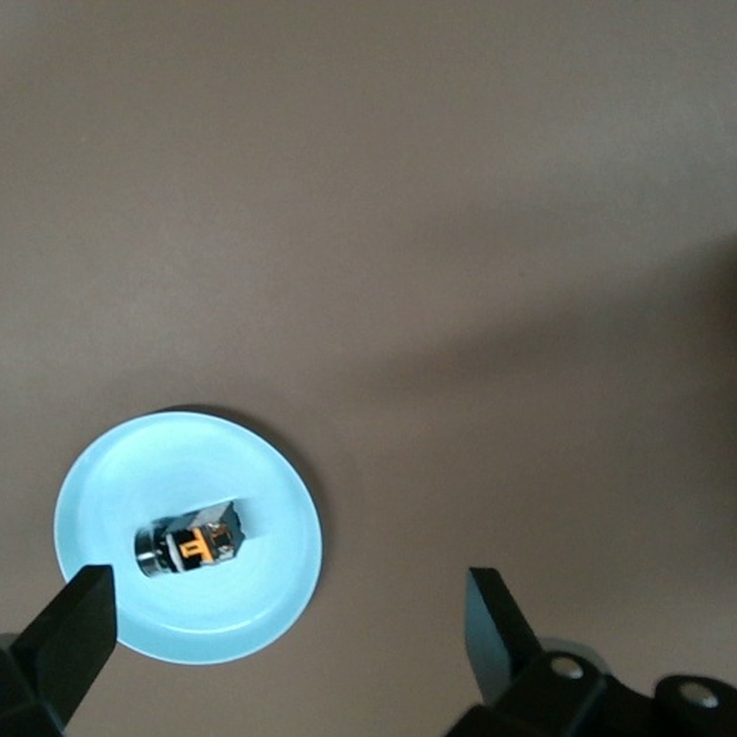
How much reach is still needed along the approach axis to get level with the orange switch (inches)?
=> 8.5in
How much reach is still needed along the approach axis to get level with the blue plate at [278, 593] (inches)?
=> 9.7in
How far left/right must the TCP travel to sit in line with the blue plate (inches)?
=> left: 1.0in
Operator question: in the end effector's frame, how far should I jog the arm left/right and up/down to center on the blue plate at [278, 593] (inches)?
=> left: 1.0in; down: 4.5in
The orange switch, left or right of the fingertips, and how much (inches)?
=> left: 3.0in
